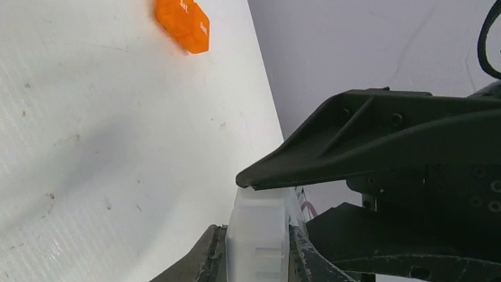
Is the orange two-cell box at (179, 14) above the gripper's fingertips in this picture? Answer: yes
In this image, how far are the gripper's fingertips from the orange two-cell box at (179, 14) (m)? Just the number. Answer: 0.243
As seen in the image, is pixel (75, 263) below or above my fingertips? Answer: below
